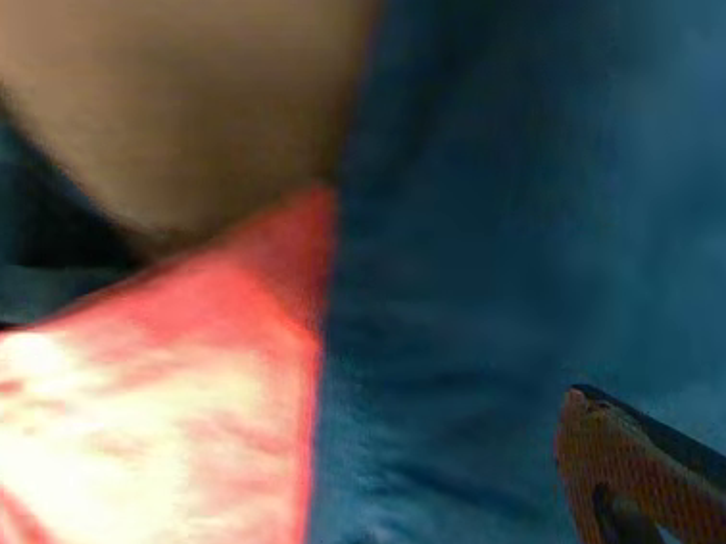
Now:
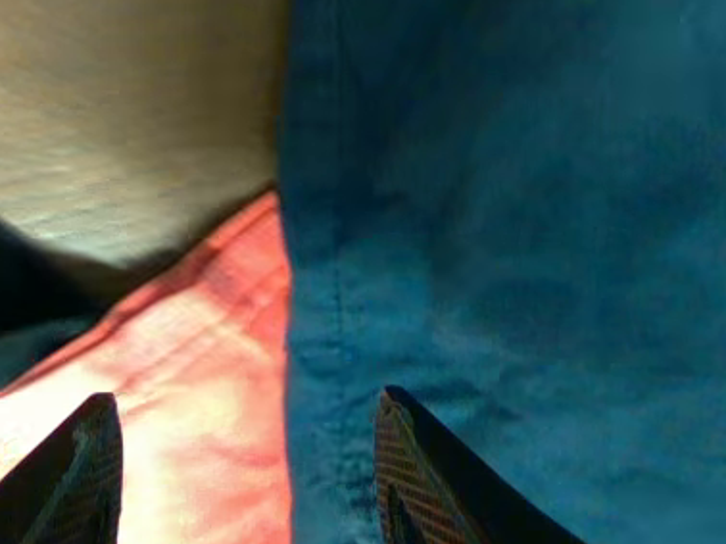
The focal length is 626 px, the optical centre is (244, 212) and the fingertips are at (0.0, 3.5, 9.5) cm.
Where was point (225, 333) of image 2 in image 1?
[250, 308]
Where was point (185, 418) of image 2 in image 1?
[209, 386]
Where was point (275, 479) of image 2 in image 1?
[285, 467]
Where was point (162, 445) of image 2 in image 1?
[183, 412]
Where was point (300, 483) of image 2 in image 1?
[320, 468]
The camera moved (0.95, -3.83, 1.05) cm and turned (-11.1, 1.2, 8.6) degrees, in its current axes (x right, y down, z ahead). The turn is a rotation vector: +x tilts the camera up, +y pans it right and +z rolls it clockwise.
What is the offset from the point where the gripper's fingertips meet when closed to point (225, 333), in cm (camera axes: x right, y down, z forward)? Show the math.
In image 1: (250, 308)
Lens distortion: small
Without the rotation = (250, 308) rotated by (11.1, -1.2, -8.6) degrees = (242, 185)
Shift in y = 185 − 333 = -148 px
Pixels from centre = 185 − 212 = -27 px
Depth = (focal length × move down − pixels from centre × move ahead) ÷ shift = (626 × (-3.83) − (-27) × 1.05) ÷ (-148) = (-2397.58 − (-28.35)) ÷ (-148) = -2369.23 ÷ (-148) = 16.0 cm
Right of the camera = (x − centre x) × depth ÷ focal length = (225 − 244) × 16.0 ÷ 626 = -0.5 cm
Down from the camera = (y − centre y) × depth ÷ focal length = (333 − 212) × 16.0 ÷ 626 = 3.1 cm
From the fingertips = (right, down, depth) − fingertips = (-0.5, 3.1, 16.0) − (0.0, 3.5, 9.5) = (-0.5, -0.4, 6.5) cm
Is that point where the fingertips would close? no
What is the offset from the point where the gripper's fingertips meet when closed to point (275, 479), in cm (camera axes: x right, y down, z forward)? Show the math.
In image 1: (285, 467)
Lens distortion: small
Without the rotation = (285, 467) rotated by (11.1, -1.2, -8.6) degrees = (297, 327)
Shift in y = 327 − 479 = -152 px
Pixels from centre = 327 − 212 = 115 px
Depth = (focal length × move down − pixels from centre × move ahead) ÷ shift = (626 × (-3.83) − 115 × 1.05) ÷ (-152) = (-2397.58 − 120.75) ÷ (-152) = -2518.33 ÷ (-152) = 16.6 cm
Right of the camera = (x − centre x) × depth ÷ focal length = (275 − 244) × 16.6 ÷ 626 = 0.8 cm
Down from the camera = (y − centre y) × depth ÷ focal length = (479 − 212) × 16.6 ÷ 626 = 7.1 cm
From the fingertips = (right, down, depth) − fingertips = (0.8, 7.1, 16.6) − (0.0, 3.5, 9.5) = (0.8, 3.6, 7.1) cm
Is that point where the fingertips would close? no
